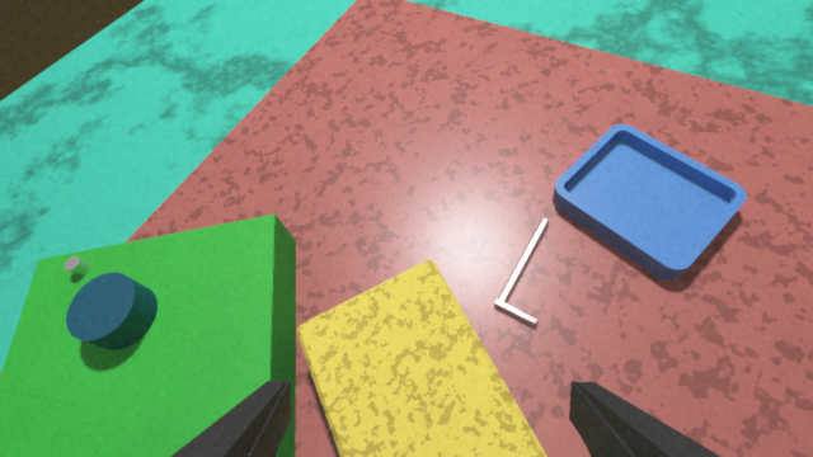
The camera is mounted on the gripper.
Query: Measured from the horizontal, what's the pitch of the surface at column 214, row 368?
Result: about 0 deg
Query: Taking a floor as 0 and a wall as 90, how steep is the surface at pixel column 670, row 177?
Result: about 1 deg
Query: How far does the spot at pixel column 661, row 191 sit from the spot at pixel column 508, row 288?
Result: about 0.093 metres
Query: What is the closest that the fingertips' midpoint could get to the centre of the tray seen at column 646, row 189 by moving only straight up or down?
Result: about 0.144 metres
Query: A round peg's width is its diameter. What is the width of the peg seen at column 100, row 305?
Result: about 0.031 metres
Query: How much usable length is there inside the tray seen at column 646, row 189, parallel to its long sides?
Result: about 0.062 metres
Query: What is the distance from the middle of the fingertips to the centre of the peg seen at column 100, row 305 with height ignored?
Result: about 0.150 metres
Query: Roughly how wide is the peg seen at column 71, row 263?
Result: about 0.007 metres
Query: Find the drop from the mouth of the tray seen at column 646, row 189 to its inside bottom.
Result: about 0.008 metres
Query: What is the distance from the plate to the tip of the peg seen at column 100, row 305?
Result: about 0.016 metres
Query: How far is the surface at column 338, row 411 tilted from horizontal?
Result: about 0 deg
